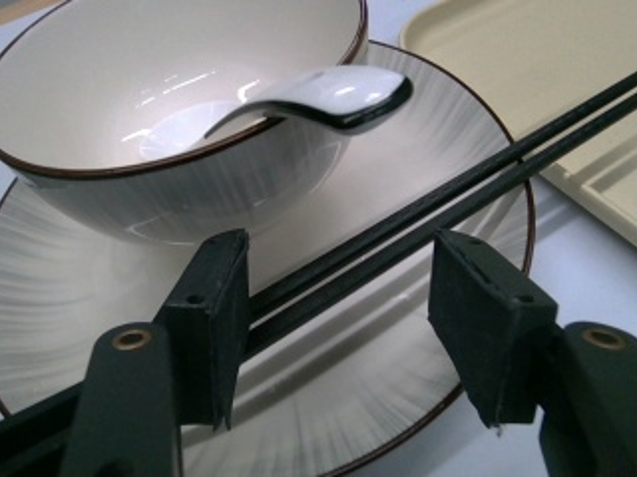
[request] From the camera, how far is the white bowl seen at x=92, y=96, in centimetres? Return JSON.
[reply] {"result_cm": 15.0}
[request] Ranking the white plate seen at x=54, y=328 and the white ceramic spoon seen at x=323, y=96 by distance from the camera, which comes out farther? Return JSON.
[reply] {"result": "white plate"}
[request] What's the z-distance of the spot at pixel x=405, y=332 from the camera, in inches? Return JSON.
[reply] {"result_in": 5.3}
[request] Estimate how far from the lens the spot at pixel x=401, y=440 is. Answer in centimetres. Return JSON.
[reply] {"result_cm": 9.6}
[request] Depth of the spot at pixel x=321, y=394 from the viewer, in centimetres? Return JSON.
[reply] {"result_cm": 12.6}
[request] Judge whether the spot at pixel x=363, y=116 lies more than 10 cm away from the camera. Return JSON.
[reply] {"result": false}
